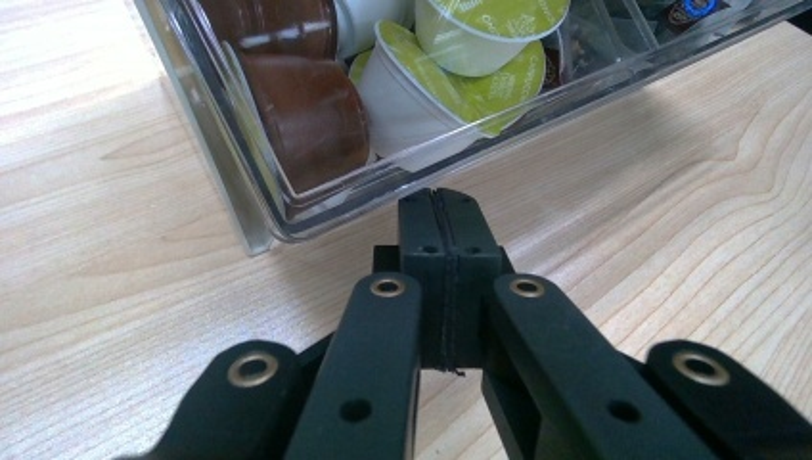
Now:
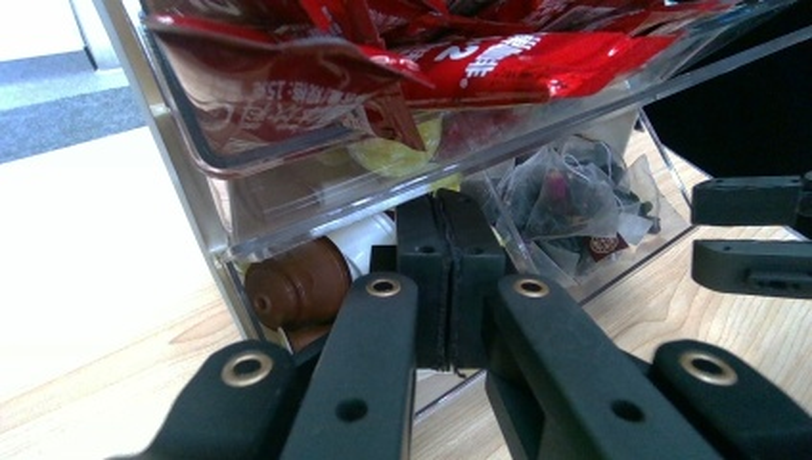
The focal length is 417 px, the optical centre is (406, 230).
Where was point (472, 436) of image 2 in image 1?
hidden
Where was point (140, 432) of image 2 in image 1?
[59, 255]
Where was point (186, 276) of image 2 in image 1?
[126, 88]
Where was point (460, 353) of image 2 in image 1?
on the gripper
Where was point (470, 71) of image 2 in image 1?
out of view
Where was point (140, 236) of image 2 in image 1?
[65, 43]
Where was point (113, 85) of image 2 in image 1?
out of view
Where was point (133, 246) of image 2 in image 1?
[54, 53]
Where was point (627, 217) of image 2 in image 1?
out of view
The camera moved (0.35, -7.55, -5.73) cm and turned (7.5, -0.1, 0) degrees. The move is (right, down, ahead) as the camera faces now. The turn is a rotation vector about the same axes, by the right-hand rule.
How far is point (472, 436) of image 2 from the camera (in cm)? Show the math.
Match in image 1: hidden, so can't triangulate
Estimated depth ≈ 23.7 cm
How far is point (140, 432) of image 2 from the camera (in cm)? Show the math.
Match in image 1: (59, 255)
Lens distortion: small
With the camera's turn undone = (59, 255) rotated by (-7.5, 0.1, 0) degrees = (54, 310)
Shift in y = 310 - 432 = -122 px
Pixels from centre = 310 - 230 = 80 px
Depth = (focal length × move down - pixels from centre × move ahead) / shift = (417 × (-7.55) - 80 × (-5.73)) / (-122) = (-3148.35 - (-458.4)) / (-122) = -2689.95 / (-122) = 22.0 cm
